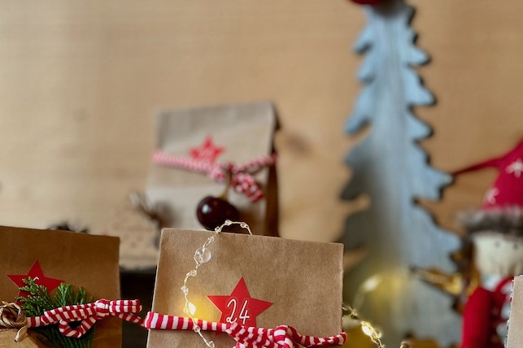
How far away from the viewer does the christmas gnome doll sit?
about 74.0 centimeters
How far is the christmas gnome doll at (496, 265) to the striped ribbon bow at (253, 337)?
about 29.7 centimeters
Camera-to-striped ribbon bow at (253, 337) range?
about 49.4 centimeters
